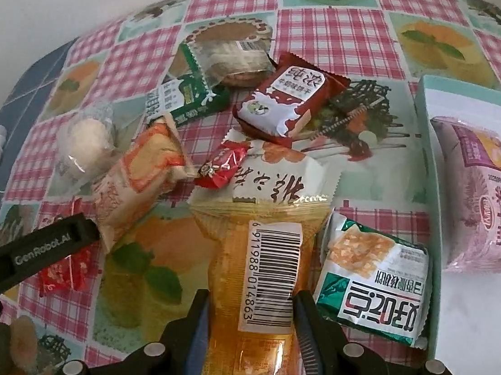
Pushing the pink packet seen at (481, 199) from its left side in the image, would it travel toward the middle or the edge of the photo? The edge
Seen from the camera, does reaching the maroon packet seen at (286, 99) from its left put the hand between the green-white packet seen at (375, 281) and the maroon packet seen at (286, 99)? No
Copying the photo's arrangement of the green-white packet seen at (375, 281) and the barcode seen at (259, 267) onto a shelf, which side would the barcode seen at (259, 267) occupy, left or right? Left
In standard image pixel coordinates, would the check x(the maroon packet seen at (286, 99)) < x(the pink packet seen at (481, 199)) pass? Yes
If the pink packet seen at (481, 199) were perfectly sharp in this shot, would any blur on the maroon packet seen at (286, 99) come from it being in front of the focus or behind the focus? Behind the focus
